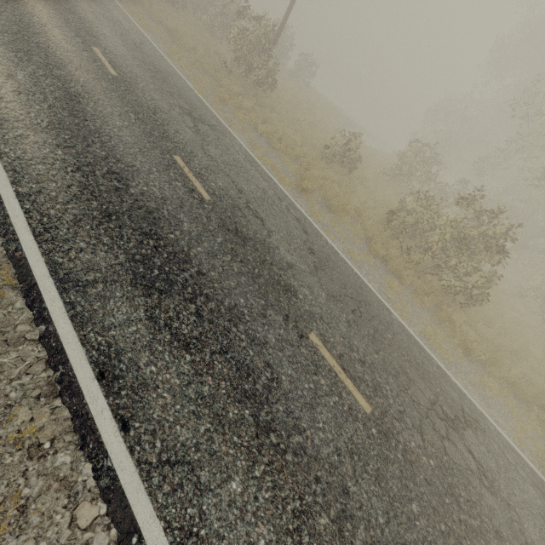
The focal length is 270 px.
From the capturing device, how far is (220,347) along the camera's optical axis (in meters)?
4.42

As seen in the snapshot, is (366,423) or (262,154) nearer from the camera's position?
(366,423)

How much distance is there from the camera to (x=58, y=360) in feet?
11.1

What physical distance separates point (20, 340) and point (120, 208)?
282 cm

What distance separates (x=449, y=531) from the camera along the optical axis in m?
4.30

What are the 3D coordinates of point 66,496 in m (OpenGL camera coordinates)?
(-2.09, -2.28, -2.77)

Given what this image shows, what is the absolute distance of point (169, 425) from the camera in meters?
3.45

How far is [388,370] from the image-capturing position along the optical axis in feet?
20.0

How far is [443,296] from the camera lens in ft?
36.4

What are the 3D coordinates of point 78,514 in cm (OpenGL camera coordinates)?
(-194, -243, -273)

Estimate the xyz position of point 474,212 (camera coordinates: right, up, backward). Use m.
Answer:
(7.11, 2.11, -9.58)

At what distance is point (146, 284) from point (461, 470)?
6795 mm

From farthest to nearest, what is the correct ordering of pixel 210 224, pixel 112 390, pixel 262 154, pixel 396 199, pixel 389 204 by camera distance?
1. pixel 396 199
2. pixel 389 204
3. pixel 262 154
4. pixel 210 224
5. pixel 112 390

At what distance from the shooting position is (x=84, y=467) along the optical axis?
296cm

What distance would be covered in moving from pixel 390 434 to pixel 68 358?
528cm

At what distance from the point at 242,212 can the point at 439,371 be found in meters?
6.71

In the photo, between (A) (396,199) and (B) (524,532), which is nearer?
(B) (524,532)

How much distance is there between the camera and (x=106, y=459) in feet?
9.86

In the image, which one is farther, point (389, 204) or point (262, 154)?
point (389, 204)

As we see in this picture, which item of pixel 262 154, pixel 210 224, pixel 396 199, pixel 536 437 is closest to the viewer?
pixel 210 224

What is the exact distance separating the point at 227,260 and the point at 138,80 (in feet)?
26.2
